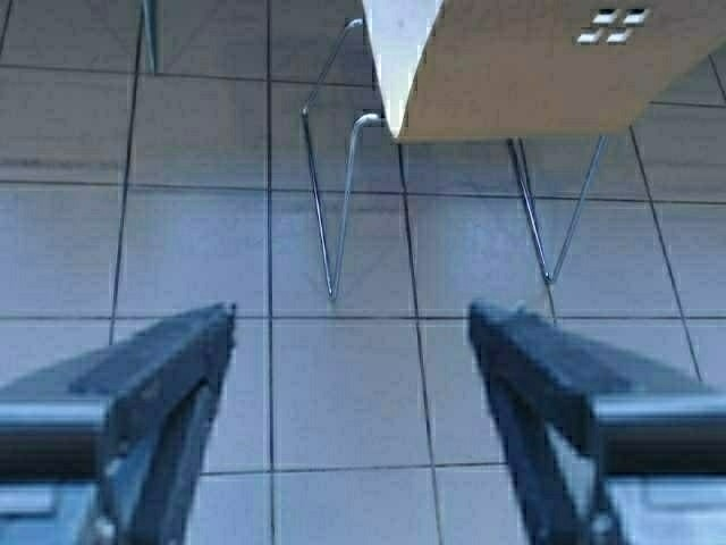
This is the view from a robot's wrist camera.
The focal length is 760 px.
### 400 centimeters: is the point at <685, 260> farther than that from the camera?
No

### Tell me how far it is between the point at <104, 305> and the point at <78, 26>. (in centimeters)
64.3

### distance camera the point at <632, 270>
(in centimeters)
157.7

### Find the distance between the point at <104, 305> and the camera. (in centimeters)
134.2

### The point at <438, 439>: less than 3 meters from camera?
Yes

